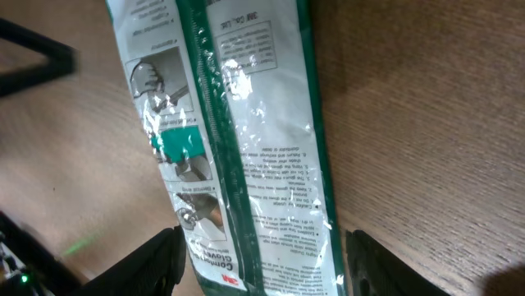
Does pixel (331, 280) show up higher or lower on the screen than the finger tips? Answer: lower
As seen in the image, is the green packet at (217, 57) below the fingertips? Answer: no
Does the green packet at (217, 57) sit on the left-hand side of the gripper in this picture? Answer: yes
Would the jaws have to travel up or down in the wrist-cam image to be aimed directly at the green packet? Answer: up
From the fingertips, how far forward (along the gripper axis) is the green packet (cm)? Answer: 8.0
